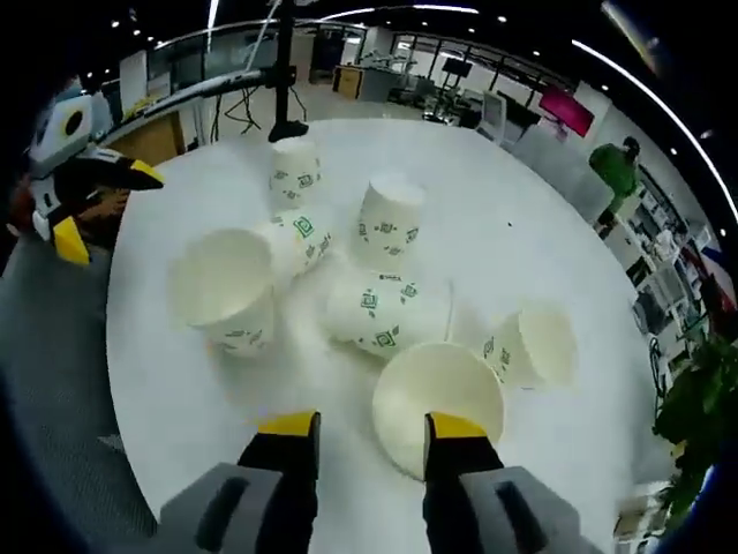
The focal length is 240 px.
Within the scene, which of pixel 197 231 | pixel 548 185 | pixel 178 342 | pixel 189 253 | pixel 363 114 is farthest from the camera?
pixel 363 114

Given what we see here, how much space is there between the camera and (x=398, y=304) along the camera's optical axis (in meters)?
0.156

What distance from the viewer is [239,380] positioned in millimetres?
161

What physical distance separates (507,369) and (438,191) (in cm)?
32.4

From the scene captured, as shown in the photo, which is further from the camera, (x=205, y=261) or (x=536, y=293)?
(x=536, y=293)

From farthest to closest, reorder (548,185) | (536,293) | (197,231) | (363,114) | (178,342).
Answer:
(363,114), (548,185), (536,293), (197,231), (178,342)

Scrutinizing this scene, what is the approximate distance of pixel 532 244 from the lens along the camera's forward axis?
35.8 centimetres

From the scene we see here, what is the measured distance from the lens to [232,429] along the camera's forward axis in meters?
0.138

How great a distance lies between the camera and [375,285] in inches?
6.51

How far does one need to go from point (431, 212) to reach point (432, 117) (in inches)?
175.89

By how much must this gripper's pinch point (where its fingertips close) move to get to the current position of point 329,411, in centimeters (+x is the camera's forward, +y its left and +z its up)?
(3.6, 4.2, -3.1)

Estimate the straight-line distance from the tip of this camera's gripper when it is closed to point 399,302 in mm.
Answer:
59

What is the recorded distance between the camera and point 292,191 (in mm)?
244

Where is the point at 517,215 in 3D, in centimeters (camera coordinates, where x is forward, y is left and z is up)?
(40.8, -29.8, 16.3)

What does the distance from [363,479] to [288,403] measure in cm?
8.0

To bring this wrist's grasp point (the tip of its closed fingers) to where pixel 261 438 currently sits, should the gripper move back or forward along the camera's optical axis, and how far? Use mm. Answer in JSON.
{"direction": "back", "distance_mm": 54}

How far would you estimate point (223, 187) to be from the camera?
0.287 metres

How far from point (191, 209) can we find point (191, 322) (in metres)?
0.250

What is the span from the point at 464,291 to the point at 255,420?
23.9cm

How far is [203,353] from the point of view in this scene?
0.164 m

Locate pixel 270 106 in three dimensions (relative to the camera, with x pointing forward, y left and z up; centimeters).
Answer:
(271.2, 157.9, 298.4)

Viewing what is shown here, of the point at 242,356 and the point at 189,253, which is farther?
the point at 242,356

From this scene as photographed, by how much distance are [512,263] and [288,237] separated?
30.1cm

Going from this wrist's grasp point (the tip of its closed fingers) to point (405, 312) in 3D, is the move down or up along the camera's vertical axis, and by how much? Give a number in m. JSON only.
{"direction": "up", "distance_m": 0.045}

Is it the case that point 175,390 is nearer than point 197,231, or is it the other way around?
point 175,390

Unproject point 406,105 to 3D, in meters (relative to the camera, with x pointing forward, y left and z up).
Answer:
(3.795, -0.738, 3.891)

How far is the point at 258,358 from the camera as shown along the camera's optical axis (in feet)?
0.573
